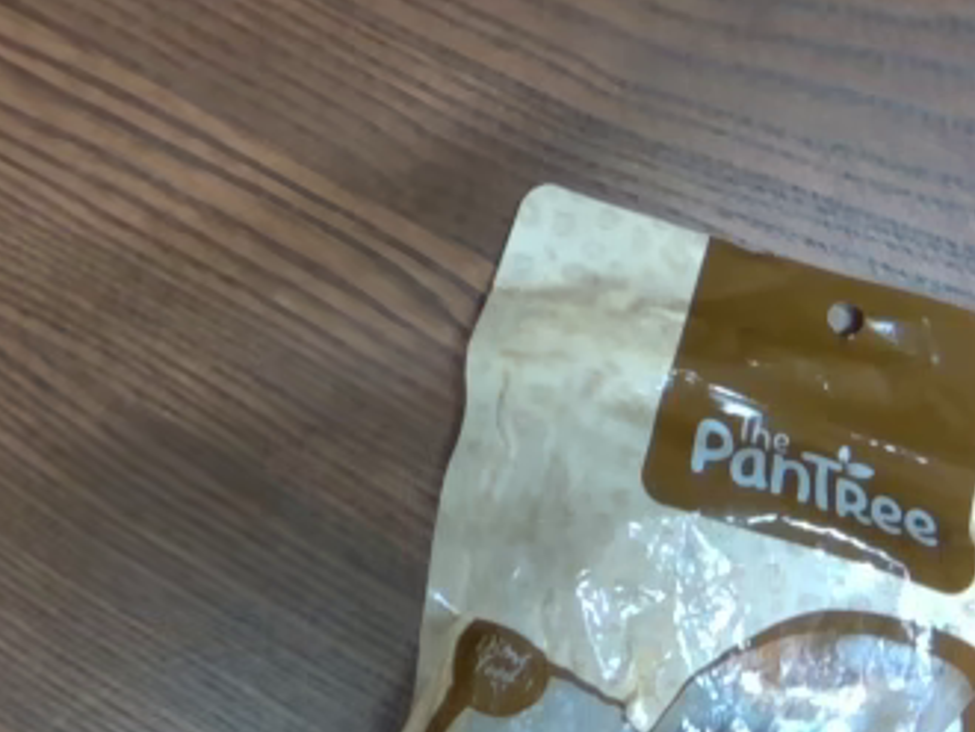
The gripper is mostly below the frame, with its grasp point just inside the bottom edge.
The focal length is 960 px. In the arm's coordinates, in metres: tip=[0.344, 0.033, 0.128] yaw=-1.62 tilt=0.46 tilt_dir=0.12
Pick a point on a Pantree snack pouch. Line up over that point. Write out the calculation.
Pantree snack pouch: pixel (813, 491)
Spot straight below the gripper: (492, 538)
Gap right in the picture ≈ 0.067 m
Gap up in the picture ≈ 0.013 m
Picture right, in the arm's axes = (cos(yaw), sin(yaw)) = (cos(-1.62), sin(-1.62)) = (-0.049, -0.999)
Picture up, in the arm's axes = (-sin(yaw), cos(yaw)) = (0.999, -0.049)
Move = gap right * picture right + gap up * picture up = 0.067 * (-0.049, -0.999) + 0.013 * (0.999, -0.049) = (0.010, -0.068) m
New position = tip + move = (0.344, 0.033) + (0.010, -0.068) = (0.354, -0.035) m
Length of the move = sqrt(0.010^2 + (-0.068)^2) = 0.069 m
Lined up before the move (within 0.02 m)? 0.069 >= 0.02, so no
